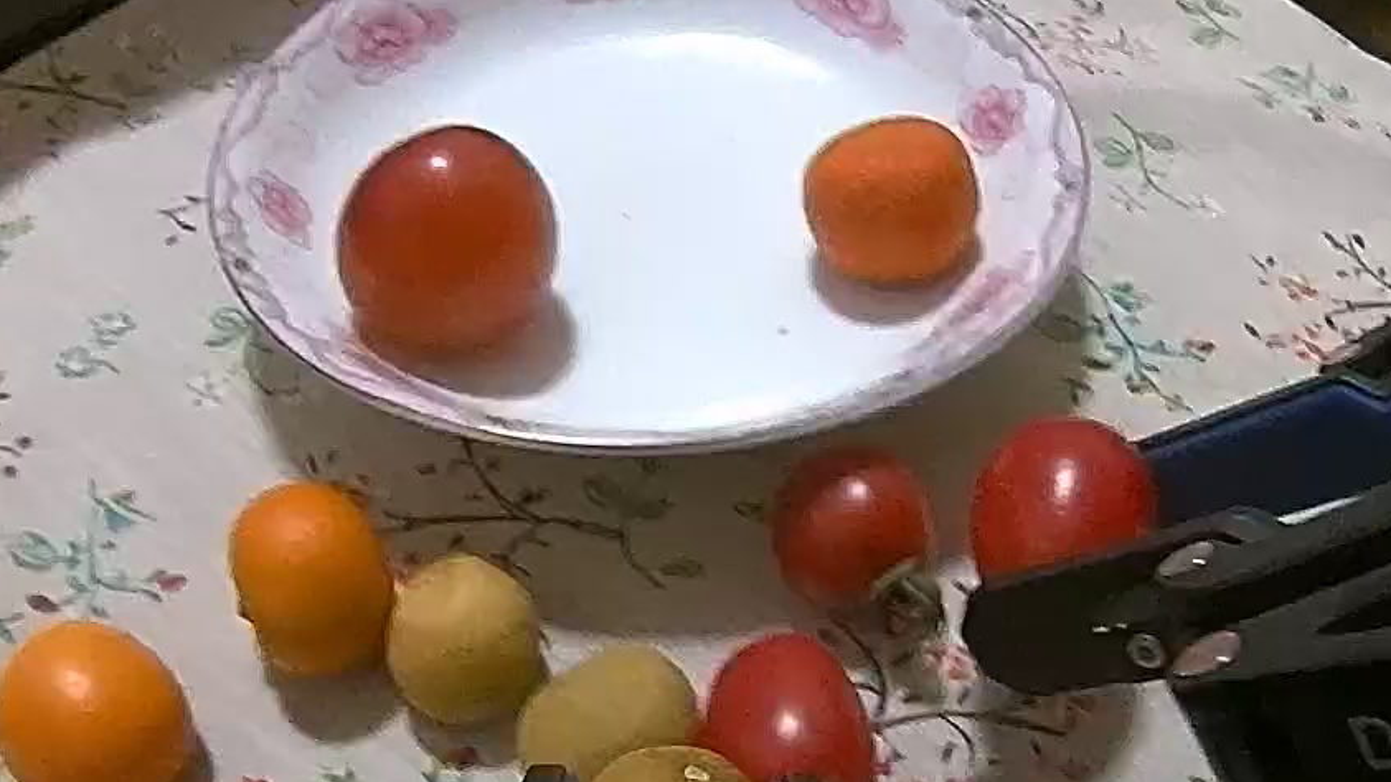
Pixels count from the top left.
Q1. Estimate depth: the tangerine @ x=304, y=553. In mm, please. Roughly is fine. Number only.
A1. 191

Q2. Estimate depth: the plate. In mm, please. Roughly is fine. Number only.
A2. 293

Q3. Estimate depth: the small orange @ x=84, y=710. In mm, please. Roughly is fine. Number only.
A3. 174

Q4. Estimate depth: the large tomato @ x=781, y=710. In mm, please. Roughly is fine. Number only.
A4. 180

